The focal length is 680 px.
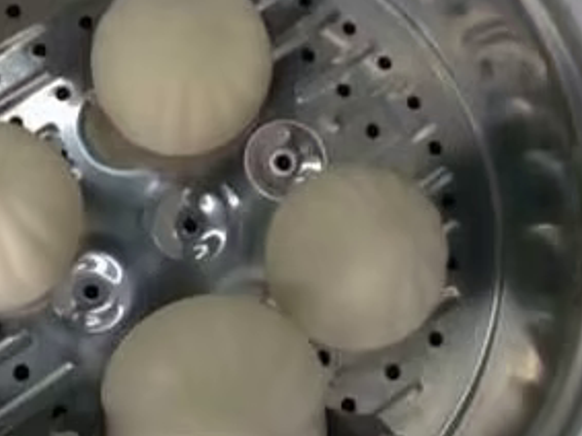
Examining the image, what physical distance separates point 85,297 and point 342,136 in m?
0.14

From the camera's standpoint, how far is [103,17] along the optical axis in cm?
28.0

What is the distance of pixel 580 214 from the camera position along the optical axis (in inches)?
10.08

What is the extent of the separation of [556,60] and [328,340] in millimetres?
133

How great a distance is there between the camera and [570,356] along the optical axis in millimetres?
245

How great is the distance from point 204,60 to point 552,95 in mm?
129

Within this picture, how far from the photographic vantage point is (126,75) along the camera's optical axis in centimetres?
27.0

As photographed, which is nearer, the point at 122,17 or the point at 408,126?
the point at 122,17

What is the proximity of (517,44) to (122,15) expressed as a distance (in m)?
0.15

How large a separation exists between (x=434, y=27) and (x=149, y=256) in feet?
0.53

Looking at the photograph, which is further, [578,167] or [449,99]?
[449,99]

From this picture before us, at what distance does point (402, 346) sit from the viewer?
30.0cm

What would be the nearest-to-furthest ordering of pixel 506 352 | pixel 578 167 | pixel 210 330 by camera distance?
pixel 210 330
pixel 578 167
pixel 506 352

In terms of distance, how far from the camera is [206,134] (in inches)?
11.03

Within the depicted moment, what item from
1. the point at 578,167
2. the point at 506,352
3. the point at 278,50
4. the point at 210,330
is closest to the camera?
the point at 210,330

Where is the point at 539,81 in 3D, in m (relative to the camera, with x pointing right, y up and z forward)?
(0.090, 0.050, 0.270)

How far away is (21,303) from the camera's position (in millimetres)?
249

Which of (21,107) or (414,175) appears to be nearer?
(21,107)

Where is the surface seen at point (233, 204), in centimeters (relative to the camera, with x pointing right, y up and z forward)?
(-2.7, 0.6, 30.0)

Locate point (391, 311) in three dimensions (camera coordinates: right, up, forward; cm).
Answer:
(3.7, -3.6, 26.5)

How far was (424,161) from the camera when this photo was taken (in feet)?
1.06

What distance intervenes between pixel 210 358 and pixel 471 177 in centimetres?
15.8

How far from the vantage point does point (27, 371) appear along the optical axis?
0.882 feet
